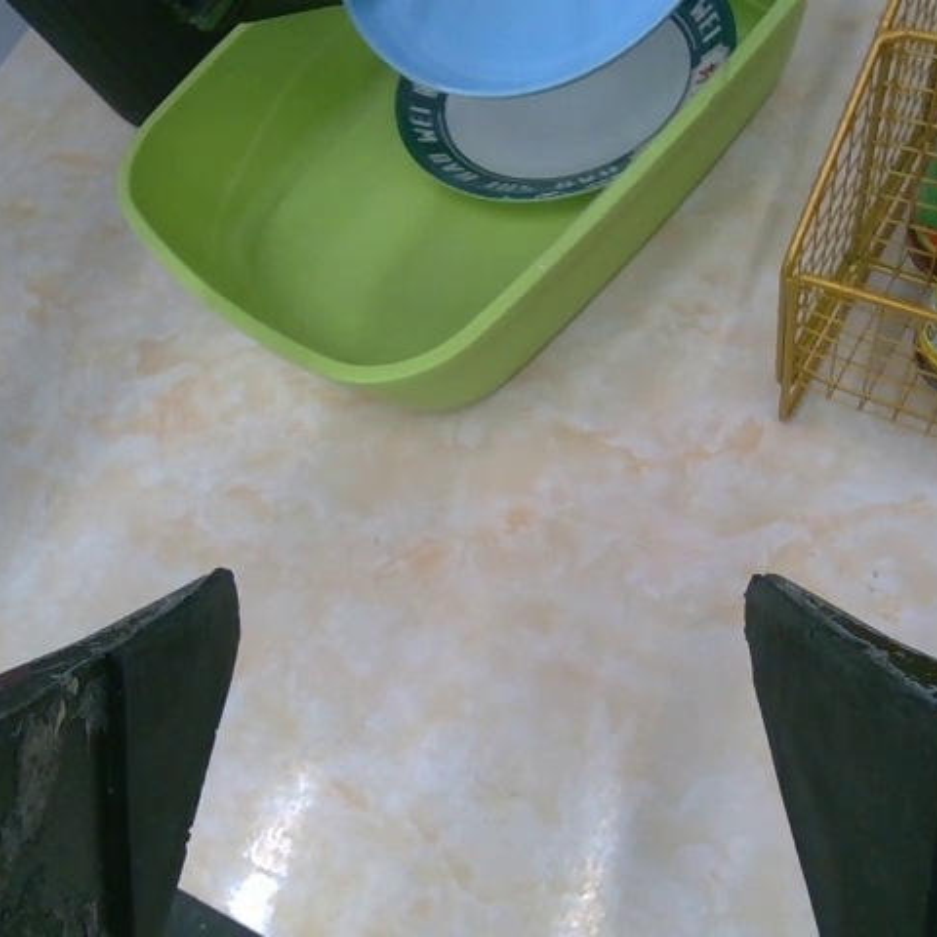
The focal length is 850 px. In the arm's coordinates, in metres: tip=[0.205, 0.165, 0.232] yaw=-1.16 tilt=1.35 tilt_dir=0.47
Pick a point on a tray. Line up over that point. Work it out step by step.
Tray: at (405, 284)
Where the gripper would land: (643, 771)
Gap right in the picture ~ -0.113 m
Gap up in the picture ~ 0.265 m
Picture right, in the arm's axes = (cos(yaw), sin(yaw)) = (cos(-1.16), sin(-1.16)) = (0.399, -0.917)
Picture up, in the arm's axes = (-sin(yaw), cos(yaw)) = (0.917, 0.399)
Move = gap right * picture right + gap up * picture up = -0.113 * (0.399, -0.917) + 0.265 * (0.917, 0.399) = (0.198, 0.209) m
New position = tip + move = (0.205, 0.165) + (0.198, 0.209) = (0.403, 0.374) m
Length of the move = sqrt(0.198**2 + 0.209**2) = 0.288 m
Lined up before the move (within 0.02 m)? 0.288 >= 0.02, so no
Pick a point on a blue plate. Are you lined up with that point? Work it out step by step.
Blue plate: at (473, 47)
Where the gripper would land: (643, 771)
Gap right in the picture ~ -0.043 m
Gap up in the picture ~ 0.313 m
Picture right, in the arm's axes = (cos(yaw), sin(yaw)) = (cos(-1.16), sin(-1.16)) = (0.399, -0.917)
Picture up, in the arm's axes = (-sin(yaw), cos(yaw)) = (0.917, 0.399)
Move = gap right * picture right + gap up * picture up = -0.043 * (0.399, -0.917) + 0.313 * (0.917, 0.399) = (0.270, 0.164) m
New position = tip + move = (0.205, 0.165) + (0.270, 0.164) = (0.475, 0.329) m
Length of the move = sqrt(0.270**2 + 0.164**2) = 0.316 m
Lined up (within 0.02 m)? 0.316 >= 0.02, so no
